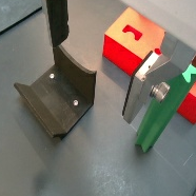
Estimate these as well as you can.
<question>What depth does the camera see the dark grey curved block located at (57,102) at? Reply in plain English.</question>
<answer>33.0cm from the camera.</answer>
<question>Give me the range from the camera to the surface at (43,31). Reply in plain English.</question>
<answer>Around 43.6cm.</answer>
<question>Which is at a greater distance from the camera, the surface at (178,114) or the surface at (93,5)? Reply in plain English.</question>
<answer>Probably the surface at (93,5).</answer>
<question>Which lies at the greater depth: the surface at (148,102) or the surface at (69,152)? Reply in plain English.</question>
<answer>The surface at (148,102) is further.</answer>
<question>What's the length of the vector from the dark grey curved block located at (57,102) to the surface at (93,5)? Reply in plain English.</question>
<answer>The distance is about 28.7cm.</answer>
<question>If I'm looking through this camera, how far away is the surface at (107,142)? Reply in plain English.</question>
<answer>30.8cm from the camera.</answer>
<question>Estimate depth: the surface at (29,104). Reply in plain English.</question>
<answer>The depth is 28.7cm.</answer>
